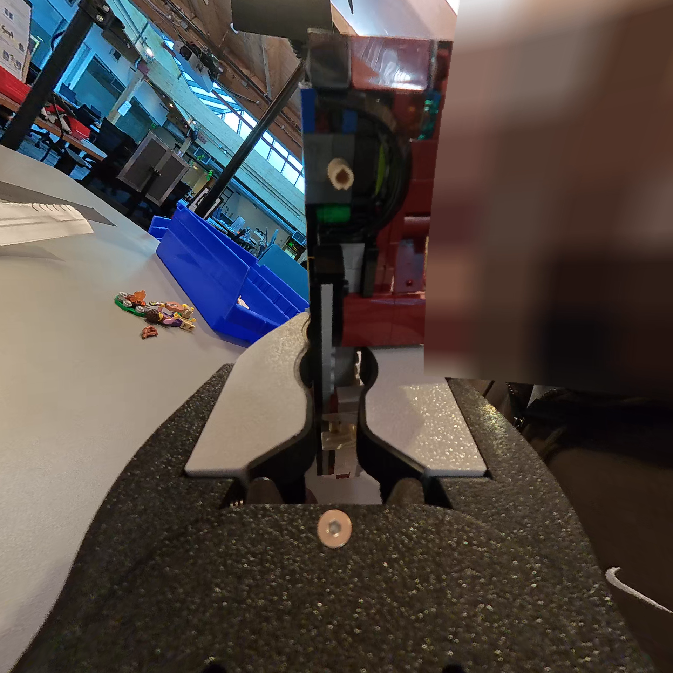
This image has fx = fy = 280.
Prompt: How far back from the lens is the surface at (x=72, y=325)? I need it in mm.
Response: 213 millimetres

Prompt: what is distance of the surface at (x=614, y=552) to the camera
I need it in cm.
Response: 17.5 centimetres

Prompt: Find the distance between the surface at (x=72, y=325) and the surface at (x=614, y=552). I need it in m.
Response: 0.400 metres

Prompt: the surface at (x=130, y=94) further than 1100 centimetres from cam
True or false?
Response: false

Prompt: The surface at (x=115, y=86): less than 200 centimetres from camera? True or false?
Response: false

